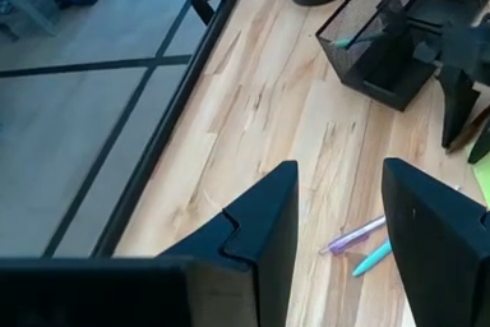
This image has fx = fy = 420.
To line up with the gripper, the teal pen at pixel (360, 270) should be shifted sideways, as seen in the image, to the left.
The correct sideways move for the gripper to line up with the purple pen at pixel (357, 235) is to the right.
